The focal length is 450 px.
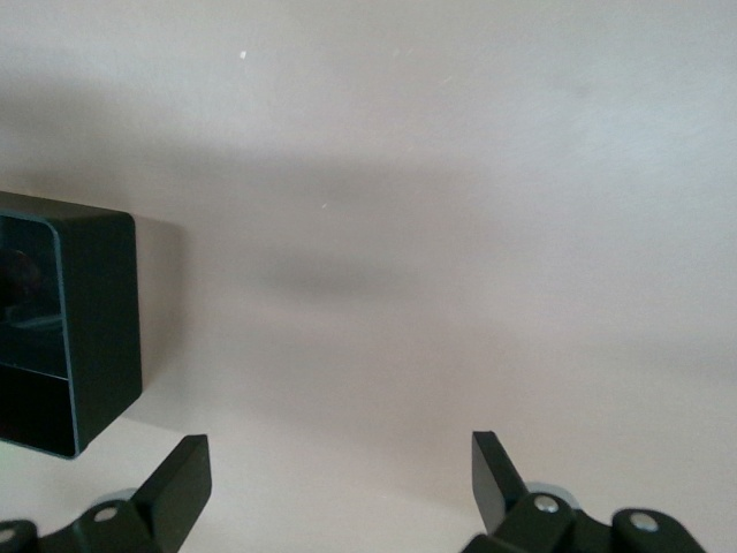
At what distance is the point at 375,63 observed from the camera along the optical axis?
1.216 ft

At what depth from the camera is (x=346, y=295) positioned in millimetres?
433

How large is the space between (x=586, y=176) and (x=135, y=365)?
501 millimetres

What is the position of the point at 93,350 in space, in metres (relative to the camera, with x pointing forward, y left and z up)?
(0.429, 0.270, -0.070)

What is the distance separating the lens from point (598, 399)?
404 millimetres

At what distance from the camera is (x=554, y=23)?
334 millimetres

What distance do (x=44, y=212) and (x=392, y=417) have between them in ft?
1.23

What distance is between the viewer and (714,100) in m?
0.32

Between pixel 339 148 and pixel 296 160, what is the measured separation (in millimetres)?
43

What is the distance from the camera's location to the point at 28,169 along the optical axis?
479 millimetres

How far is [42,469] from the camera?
1.996 ft

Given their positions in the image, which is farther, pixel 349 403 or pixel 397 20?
pixel 349 403

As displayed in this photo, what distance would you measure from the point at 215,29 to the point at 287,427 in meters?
0.40

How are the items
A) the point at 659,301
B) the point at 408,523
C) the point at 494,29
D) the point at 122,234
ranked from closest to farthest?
the point at 494,29, the point at 659,301, the point at 122,234, the point at 408,523

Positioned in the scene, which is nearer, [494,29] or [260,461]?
[494,29]

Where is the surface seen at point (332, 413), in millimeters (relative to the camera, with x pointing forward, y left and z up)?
(474, 42, -143)

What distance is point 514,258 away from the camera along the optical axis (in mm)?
388
